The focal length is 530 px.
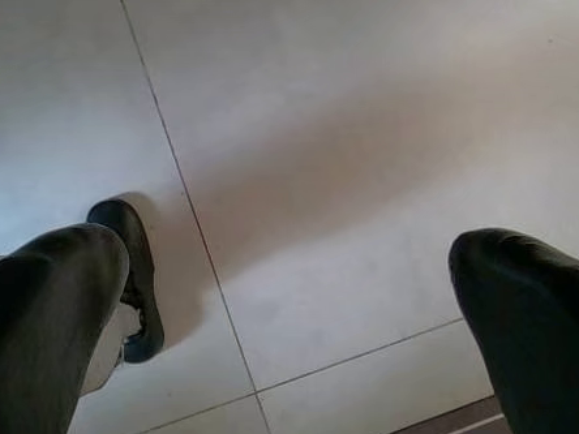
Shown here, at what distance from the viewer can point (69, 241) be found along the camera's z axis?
8.4 cm

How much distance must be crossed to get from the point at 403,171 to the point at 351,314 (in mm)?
195

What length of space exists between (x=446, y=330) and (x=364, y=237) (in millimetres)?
167

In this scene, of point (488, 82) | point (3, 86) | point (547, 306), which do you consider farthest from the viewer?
point (488, 82)

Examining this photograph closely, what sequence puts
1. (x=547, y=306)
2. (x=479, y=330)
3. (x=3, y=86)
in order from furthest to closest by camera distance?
(x=3, y=86) → (x=479, y=330) → (x=547, y=306)

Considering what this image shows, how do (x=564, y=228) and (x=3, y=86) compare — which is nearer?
(x=3, y=86)

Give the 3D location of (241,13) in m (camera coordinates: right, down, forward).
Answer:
(-0.058, -0.246, 0.621)

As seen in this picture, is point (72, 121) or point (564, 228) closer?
point (72, 121)

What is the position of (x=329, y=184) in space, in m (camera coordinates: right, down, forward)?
(0.048, -0.041, 0.662)

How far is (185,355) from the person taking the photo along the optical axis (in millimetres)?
658

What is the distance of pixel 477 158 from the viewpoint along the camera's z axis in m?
0.69

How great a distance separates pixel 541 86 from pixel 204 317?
527 millimetres

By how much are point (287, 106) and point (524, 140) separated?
0.32 metres

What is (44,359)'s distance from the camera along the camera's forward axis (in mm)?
69

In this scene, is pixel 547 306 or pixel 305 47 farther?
pixel 305 47

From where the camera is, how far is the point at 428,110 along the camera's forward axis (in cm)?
67.5

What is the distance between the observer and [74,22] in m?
0.59

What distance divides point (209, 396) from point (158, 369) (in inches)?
2.92

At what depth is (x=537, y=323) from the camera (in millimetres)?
79

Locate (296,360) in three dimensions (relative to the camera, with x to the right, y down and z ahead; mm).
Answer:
(7, 184, 683)

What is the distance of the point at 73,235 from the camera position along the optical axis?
0.287ft

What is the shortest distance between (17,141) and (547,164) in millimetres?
670

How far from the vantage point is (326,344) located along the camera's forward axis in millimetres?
687
